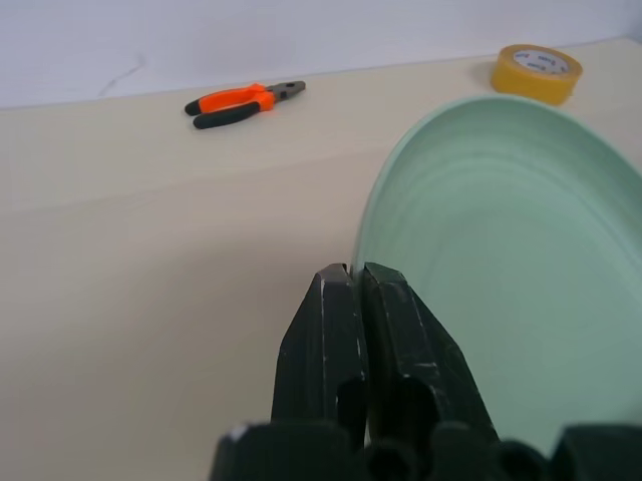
Question: Depth-wise, which is further back, the point at [536, 273] or the pliers @ [242, 102]?
1. the point at [536, 273] 2. the pliers @ [242, 102]
Answer: 2.

Question: Would you say the point at [388, 335] or the point at [433, 291] is farther from the camera?
1. the point at [433, 291] 2. the point at [388, 335]
Answer: 1.

Question: Quick one: depth of the point at [544, 167]?
1. 3.4 inches 2. 6.9 inches 3. 9.7 inches 4. 4.9 inches
Answer: 2.

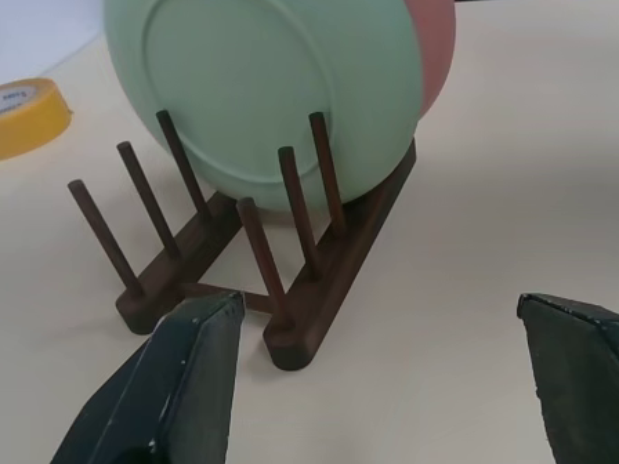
Question: Depth-wise, which is further back, the yellow tape roll @ [10, 116] or the point at [329, 138]?
1. the point at [329, 138] 2. the yellow tape roll @ [10, 116]
Answer: 2.

Question: Would you say the point at [546, 269] or the point at [221, 354] is farther from the camera?
1. the point at [221, 354] 2. the point at [546, 269]
Answer: 2.

Question: Quick one: depth of the point at [96, 438]?
1. 3.7 inches 2. 2.4 inches
Answer: 2.

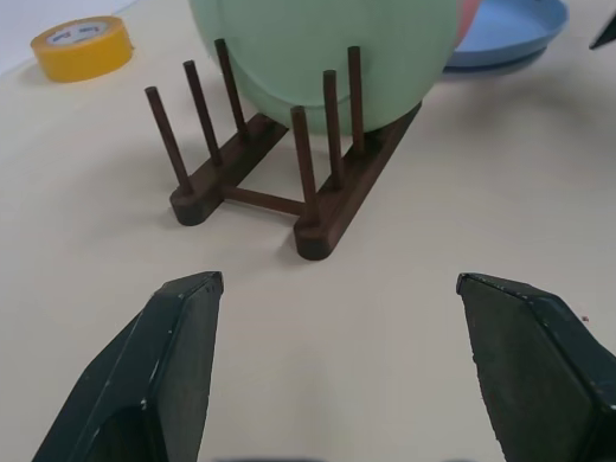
Question: Depth-wise, which is further back, the point at [406, 151] or the point at [357, 366]?
1. the point at [357, 366] 2. the point at [406, 151]
Answer: 2.

Question: Quick one: depth of the rack @ [239, 160]?
1. 12.5 inches 2. 25.0 inches
Answer: 1.

